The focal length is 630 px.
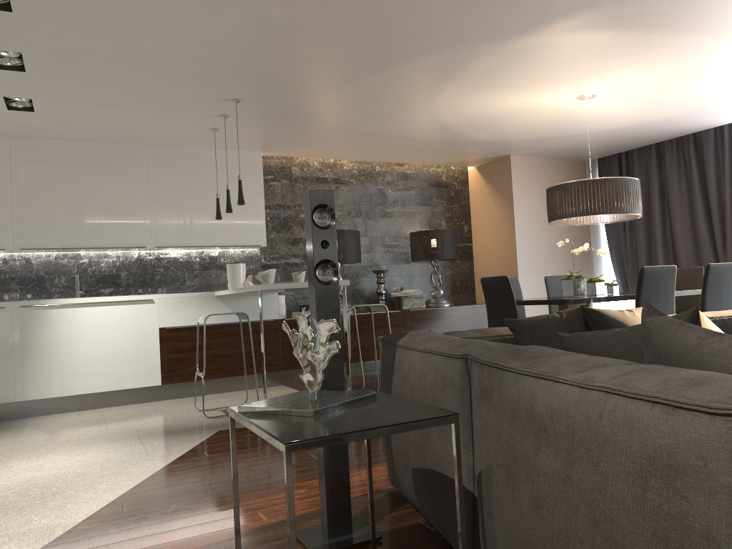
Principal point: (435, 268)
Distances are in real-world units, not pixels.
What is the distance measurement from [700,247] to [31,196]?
23.0ft

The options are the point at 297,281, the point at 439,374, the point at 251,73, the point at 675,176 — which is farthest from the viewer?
the point at 675,176

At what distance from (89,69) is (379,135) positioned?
2.82 m

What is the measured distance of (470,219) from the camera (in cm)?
853

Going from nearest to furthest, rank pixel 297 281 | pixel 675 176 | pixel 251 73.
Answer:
pixel 251 73
pixel 297 281
pixel 675 176

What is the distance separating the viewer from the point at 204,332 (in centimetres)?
487

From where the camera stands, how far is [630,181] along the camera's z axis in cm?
517

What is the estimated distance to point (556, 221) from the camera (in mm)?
5505

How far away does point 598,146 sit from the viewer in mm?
7585

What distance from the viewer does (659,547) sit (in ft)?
3.44

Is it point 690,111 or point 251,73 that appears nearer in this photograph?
point 251,73

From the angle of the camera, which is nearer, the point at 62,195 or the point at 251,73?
the point at 251,73

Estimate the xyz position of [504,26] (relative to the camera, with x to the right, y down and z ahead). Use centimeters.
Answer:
(43, -151, 392)

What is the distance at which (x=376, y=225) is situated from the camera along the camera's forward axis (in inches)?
308

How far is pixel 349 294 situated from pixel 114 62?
4.00 m

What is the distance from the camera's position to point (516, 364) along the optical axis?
166 centimetres

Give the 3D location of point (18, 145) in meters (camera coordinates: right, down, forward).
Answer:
(-3.80, -1.12, 5.73)

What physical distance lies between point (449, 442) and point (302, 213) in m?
5.74

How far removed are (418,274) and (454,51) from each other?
13.5 feet

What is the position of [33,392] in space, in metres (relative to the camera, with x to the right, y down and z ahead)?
(-3.43, 1.07, 5.38)

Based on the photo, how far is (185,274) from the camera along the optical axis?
6.68 meters

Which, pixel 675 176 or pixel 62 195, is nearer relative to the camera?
pixel 62 195

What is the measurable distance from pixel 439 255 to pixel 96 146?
378cm
